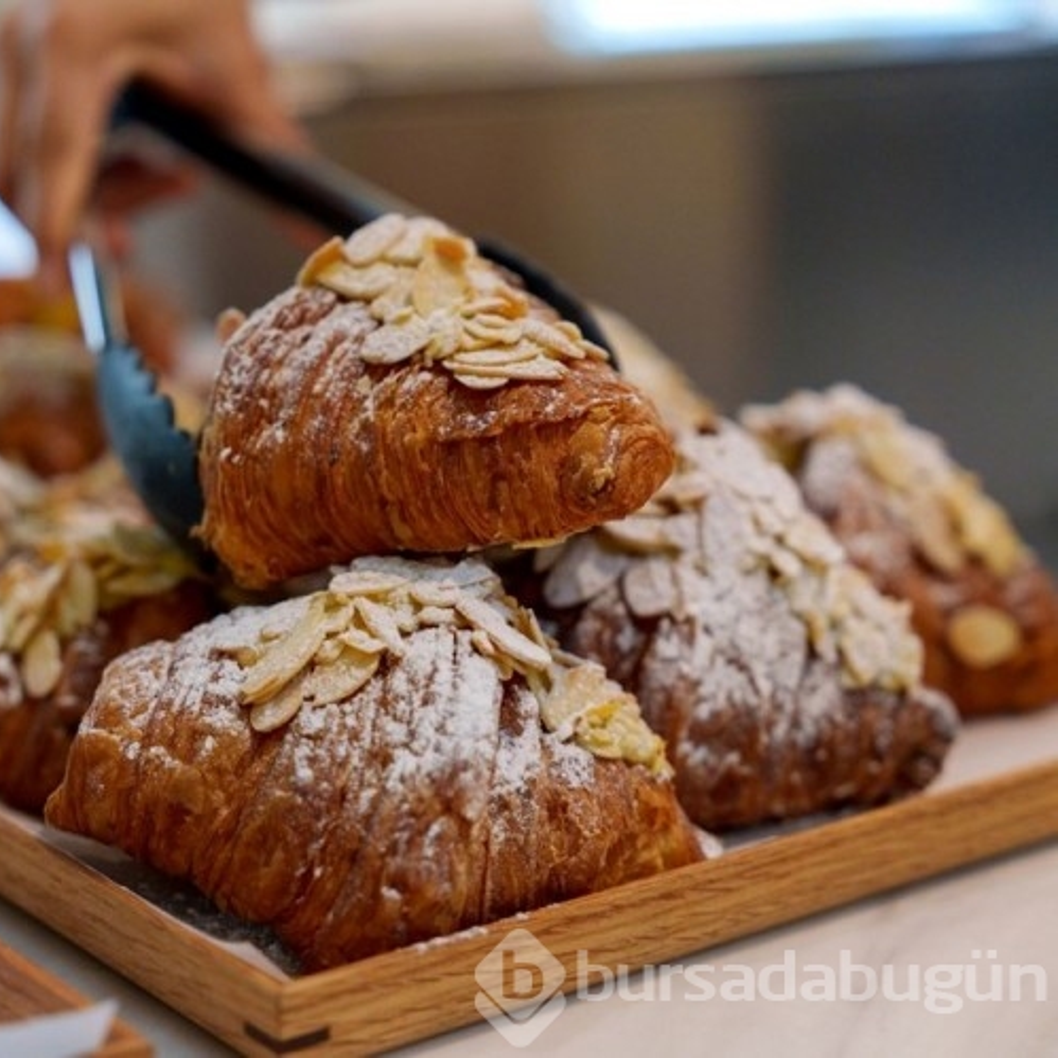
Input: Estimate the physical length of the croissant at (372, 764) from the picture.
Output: 133 millimeters
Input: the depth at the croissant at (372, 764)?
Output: 674 millimeters
